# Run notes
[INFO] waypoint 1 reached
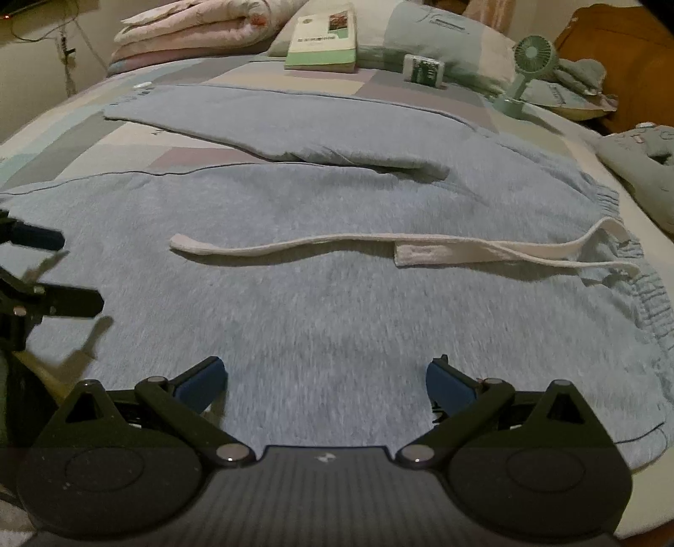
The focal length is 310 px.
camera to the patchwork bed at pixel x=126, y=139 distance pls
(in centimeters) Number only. 34.9
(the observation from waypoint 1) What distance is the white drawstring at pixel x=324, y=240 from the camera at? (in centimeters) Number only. 20.5
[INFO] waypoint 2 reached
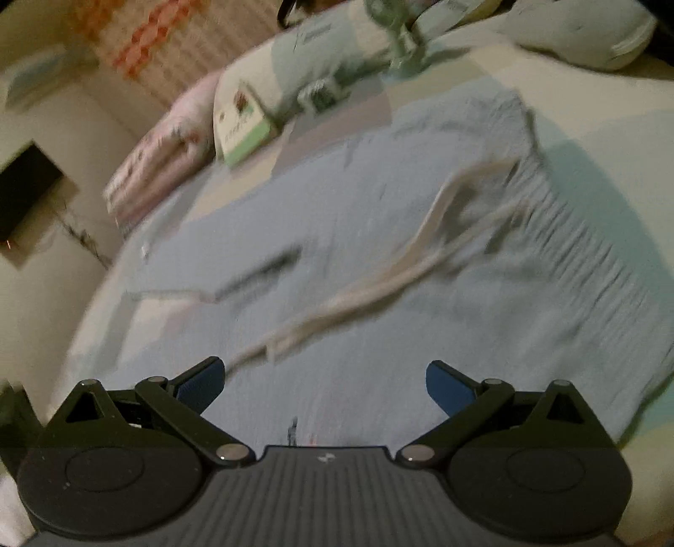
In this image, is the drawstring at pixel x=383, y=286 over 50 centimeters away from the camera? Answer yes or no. no
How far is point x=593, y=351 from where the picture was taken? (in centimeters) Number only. 11.2
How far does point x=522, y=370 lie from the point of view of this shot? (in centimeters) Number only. 14.1
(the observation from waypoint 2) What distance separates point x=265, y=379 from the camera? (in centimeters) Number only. 26.0
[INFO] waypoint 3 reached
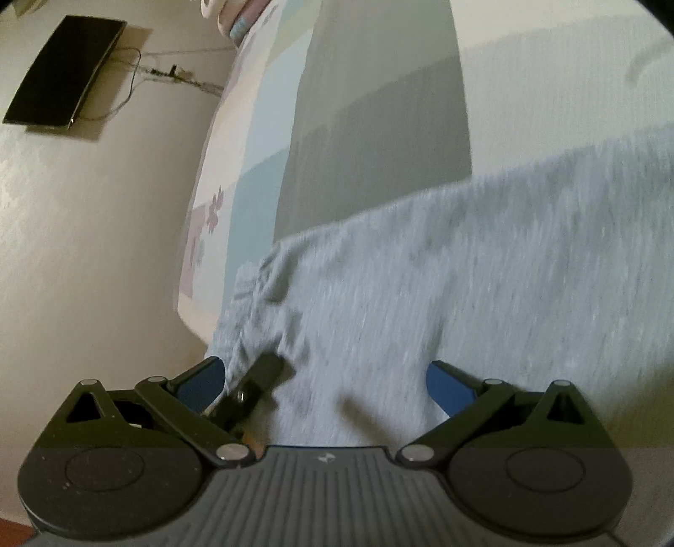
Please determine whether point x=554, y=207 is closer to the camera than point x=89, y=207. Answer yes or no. yes
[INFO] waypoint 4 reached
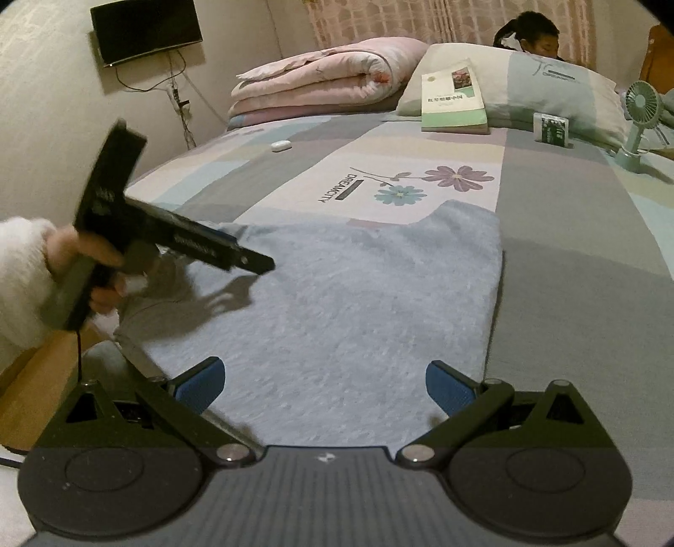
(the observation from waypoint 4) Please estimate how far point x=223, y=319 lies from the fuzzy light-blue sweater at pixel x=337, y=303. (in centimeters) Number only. 9.6
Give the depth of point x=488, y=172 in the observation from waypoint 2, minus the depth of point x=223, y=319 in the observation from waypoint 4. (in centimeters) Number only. -5.8
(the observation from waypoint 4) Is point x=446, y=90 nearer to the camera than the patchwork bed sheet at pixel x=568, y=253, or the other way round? patchwork bed sheet at pixel x=568, y=253
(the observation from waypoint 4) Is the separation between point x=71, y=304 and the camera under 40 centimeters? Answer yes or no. yes
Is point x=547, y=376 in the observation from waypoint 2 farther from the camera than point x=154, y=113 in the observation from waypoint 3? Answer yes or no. no
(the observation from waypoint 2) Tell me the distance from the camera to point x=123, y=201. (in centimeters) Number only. 126.5
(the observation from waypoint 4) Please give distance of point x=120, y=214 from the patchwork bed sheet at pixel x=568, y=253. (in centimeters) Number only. 41.6
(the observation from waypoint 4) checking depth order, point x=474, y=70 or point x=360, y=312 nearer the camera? point x=360, y=312
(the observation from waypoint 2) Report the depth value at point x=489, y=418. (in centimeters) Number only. 6.7
